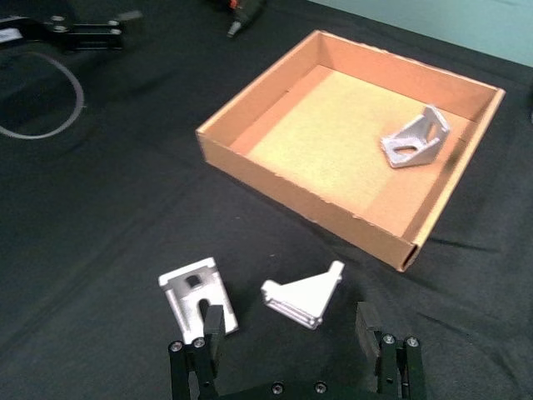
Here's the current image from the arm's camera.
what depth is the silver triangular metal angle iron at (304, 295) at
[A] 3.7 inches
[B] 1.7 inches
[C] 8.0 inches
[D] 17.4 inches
C
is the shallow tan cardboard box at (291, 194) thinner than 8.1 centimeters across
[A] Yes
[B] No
B
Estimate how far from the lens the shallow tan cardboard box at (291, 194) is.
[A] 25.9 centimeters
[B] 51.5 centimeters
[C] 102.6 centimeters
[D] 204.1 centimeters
A
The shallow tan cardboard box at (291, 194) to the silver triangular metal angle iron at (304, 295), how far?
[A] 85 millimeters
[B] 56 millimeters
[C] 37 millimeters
A
